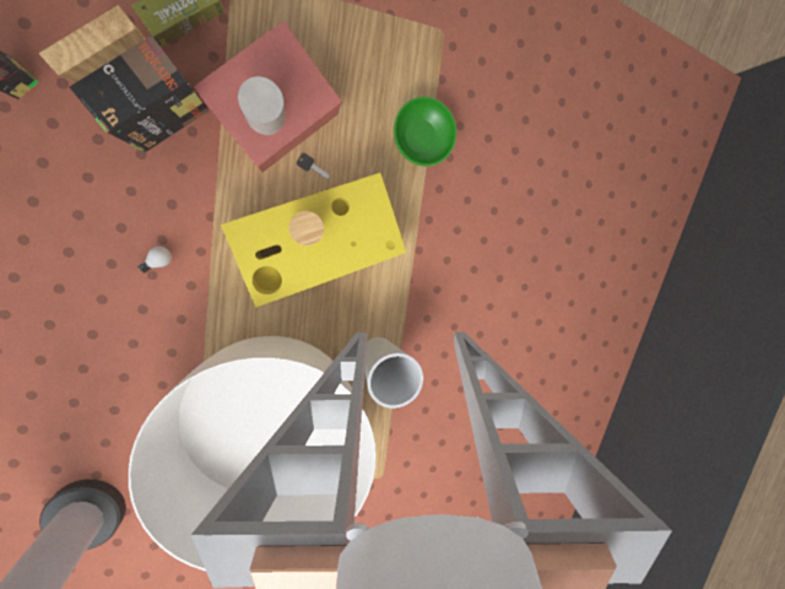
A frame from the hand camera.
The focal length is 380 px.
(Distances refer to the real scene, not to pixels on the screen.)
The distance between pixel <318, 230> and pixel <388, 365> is 9.3in.
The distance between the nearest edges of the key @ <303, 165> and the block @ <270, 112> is 0.4in.
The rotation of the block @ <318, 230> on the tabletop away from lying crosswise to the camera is 19 deg.
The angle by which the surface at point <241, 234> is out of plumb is 90 deg.
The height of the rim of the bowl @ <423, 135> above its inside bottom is 0.9in.
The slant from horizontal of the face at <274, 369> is 0 deg.
